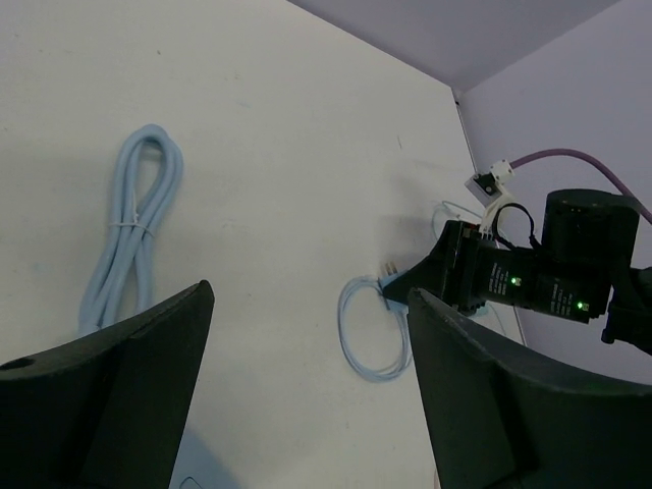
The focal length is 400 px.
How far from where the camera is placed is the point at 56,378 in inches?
2.52

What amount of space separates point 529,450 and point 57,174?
322mm

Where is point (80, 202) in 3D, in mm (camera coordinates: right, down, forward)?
(-176, -33, 286)

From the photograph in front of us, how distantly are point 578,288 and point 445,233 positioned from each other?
12.7 centimetres

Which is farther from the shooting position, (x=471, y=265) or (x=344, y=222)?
(x=344, y=222)

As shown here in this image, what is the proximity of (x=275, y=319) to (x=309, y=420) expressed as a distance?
99mm

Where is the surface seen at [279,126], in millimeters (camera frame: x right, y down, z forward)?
(-50, -134, 444)

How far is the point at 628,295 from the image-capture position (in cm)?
32.4

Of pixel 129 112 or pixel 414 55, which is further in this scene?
pixel 414 55

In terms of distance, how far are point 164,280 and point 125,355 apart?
0.243 m

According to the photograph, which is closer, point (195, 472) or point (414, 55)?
point (195, 472)

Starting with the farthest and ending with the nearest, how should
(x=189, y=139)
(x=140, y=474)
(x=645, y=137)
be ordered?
(x=645, y=137) → (x=189, y=139) → (x=140, y=474)

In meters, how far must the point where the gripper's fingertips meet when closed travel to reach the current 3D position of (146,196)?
0.218

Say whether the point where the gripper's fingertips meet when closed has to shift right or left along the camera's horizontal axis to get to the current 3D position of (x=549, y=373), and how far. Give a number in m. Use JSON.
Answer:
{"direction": "right", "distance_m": 0.048}

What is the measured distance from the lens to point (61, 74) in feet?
0.983

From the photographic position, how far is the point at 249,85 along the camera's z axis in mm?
428

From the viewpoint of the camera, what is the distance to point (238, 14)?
1.463ft

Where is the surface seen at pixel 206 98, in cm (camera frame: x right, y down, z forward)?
(-11.5, -14.5, 38.6)

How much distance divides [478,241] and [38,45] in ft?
1.336

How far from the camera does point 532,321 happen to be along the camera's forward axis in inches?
30.77

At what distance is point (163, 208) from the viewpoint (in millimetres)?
308

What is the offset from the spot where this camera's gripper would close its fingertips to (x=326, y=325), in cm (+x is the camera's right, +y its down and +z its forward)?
(0.8, 6.4, 26.5)

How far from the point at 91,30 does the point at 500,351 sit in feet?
1.274

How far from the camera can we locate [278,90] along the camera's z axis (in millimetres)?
459

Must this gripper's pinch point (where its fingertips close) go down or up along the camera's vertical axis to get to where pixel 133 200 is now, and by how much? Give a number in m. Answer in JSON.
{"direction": "up", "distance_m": 0.051}

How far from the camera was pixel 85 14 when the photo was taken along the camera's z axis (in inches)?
12.79

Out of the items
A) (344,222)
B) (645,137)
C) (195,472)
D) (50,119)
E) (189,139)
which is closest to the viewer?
(195,472)
